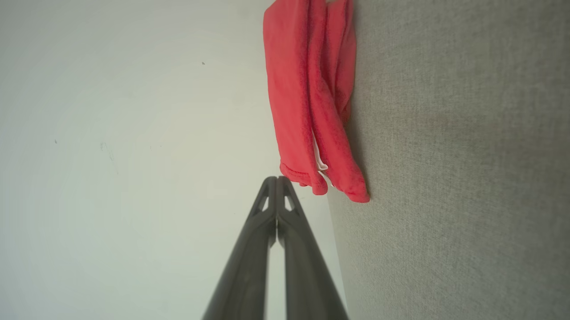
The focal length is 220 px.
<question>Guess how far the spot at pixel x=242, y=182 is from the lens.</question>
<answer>The spot at pixel x=242, y=182 sits about 59.9 centimetres away.</answer>
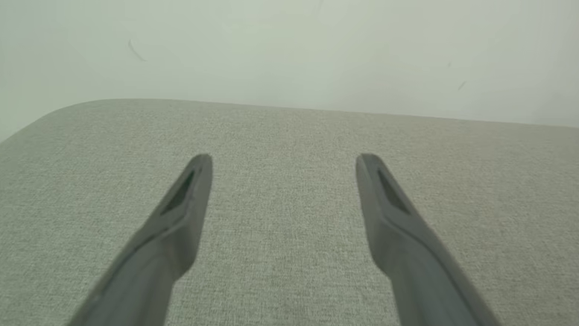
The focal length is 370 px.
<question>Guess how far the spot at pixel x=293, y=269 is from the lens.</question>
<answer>The spot at pixel x=293, y=269 sits about 23.5 centimetres away.</answer>
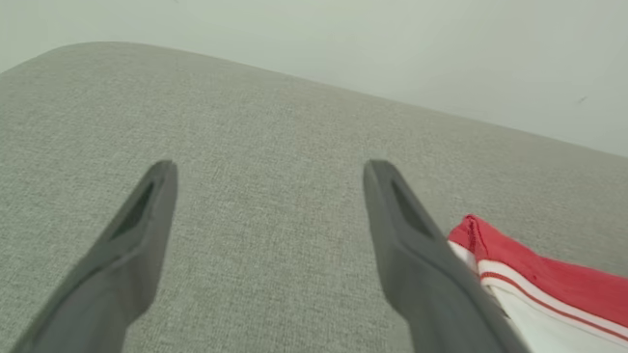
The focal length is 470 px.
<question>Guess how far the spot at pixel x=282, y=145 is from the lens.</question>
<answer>The spot at pixel x=282, y=145 sits about 33.0 centimetres away.</answer>
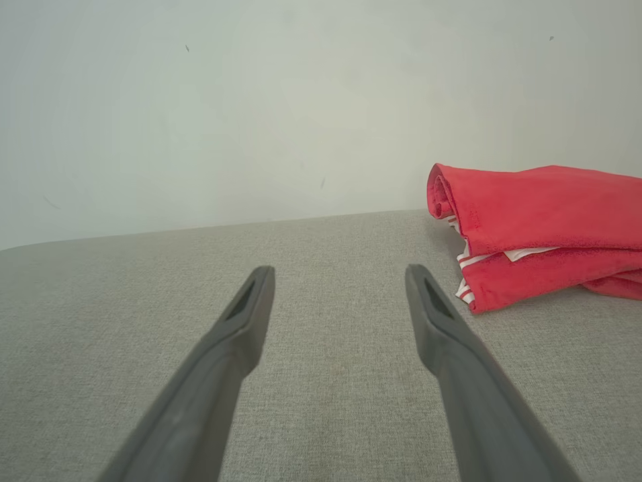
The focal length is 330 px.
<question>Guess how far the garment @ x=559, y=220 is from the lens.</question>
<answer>The garment @ x=559, y=220 sits about 22.6 centimetres away.</answer>
